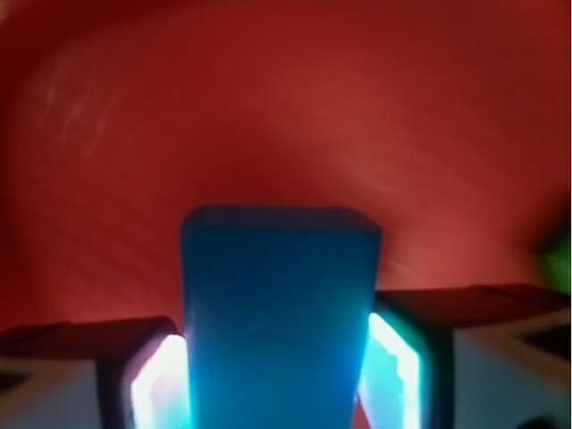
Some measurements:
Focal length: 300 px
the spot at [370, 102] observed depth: 9 centimetres
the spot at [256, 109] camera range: 9 centimetres
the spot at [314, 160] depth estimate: 9 centimetres
